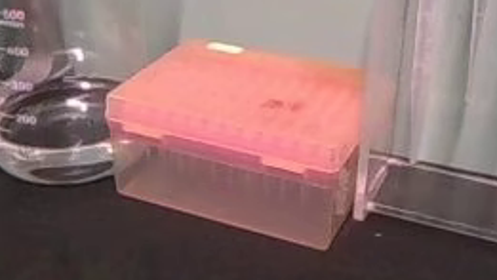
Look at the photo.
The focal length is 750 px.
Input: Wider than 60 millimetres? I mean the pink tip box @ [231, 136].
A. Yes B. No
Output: A
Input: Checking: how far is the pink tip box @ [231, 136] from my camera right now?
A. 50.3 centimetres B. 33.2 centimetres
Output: B
